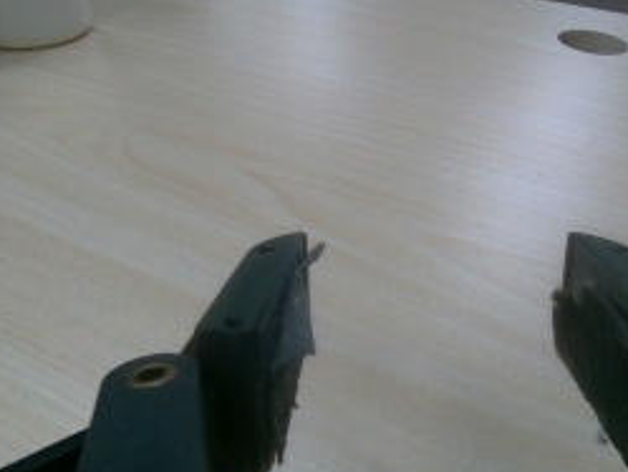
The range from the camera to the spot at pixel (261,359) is 0.07 meters.
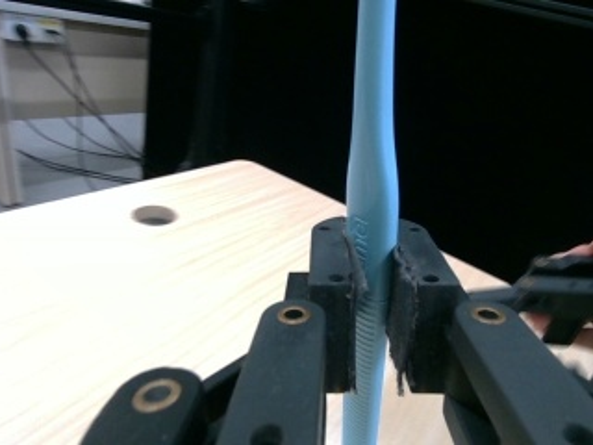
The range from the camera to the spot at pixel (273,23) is 1.33 meters.
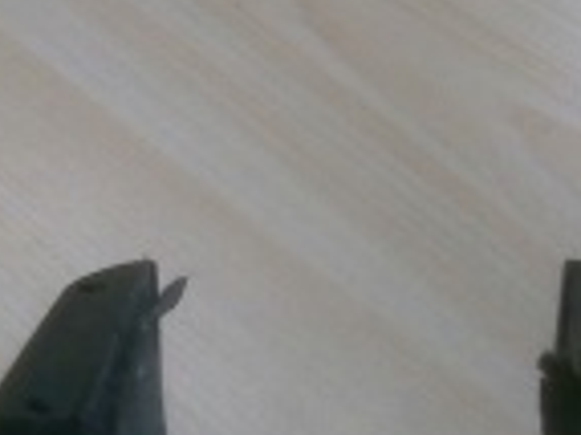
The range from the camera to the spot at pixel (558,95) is 0.21 meters.
